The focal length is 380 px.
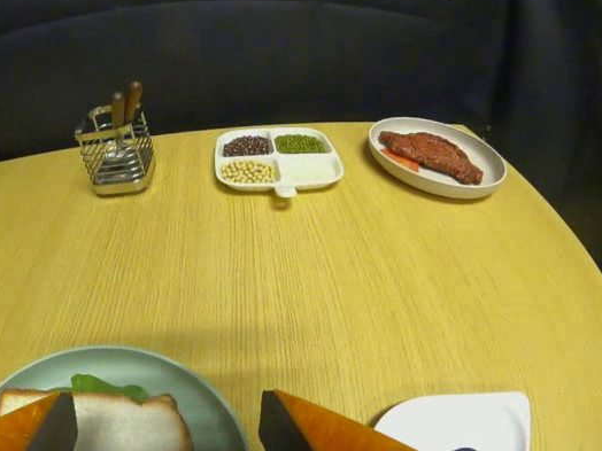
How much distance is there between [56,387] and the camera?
0.202 metres

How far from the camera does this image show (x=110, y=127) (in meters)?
0.370

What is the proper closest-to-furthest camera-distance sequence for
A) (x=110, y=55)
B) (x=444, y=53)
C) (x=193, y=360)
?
(x=193, y=360) → (x=110, y=55) → (x=444, y=53)

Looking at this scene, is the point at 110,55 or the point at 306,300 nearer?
the point at 306,300

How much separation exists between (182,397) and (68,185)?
0.401 meters

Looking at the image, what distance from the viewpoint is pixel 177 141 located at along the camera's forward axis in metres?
0.557

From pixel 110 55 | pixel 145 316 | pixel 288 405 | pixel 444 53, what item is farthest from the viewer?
pixel 444 53

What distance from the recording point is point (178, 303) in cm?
30.5

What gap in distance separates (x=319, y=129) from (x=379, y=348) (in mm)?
433

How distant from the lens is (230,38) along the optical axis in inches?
20.95

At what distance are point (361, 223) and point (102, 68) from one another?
483 mm

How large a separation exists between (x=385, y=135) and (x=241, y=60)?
26.4cm

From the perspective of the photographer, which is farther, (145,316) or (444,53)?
(444,53)

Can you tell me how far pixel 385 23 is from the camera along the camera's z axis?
1.885ft

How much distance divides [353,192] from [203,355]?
0.282 meters

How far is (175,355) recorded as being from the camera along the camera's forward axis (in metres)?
0.262

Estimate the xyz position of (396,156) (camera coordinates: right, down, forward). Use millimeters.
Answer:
(139, -109, 513)

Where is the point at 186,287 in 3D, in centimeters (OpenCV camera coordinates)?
(-10.1, 6.4, 32.1)

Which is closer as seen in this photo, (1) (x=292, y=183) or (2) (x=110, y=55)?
(1) (x=292, y=183)

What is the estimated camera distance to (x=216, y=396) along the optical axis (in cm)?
21.2

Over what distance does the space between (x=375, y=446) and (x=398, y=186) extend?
0.409 metres

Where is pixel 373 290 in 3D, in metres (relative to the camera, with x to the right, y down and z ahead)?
(0.068, 0.064, 0.330)

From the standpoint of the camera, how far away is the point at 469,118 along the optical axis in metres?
0.758
